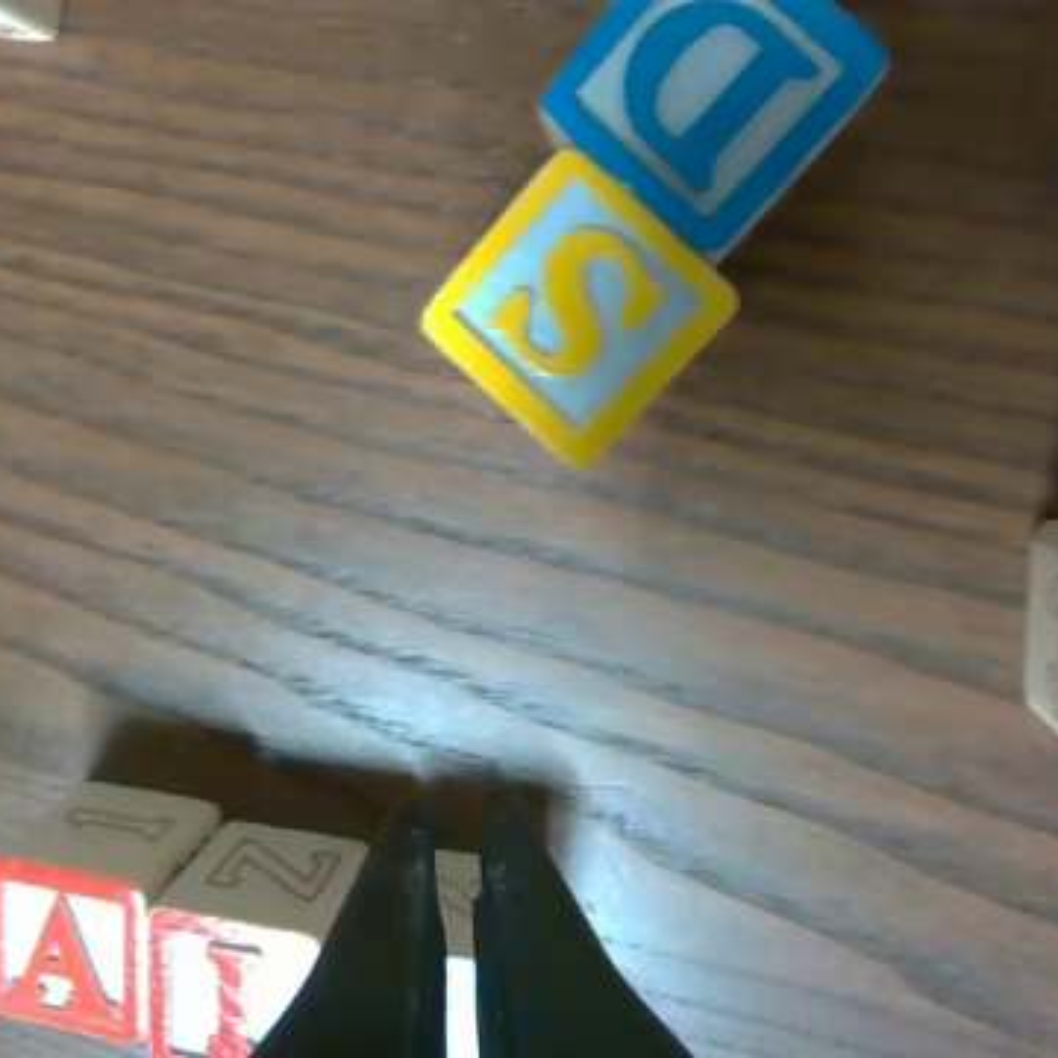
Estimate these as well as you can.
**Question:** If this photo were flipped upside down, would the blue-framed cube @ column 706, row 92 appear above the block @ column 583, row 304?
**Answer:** No

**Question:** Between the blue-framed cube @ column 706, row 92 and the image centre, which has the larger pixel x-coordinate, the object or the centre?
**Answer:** The object

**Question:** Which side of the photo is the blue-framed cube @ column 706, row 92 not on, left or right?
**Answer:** Left

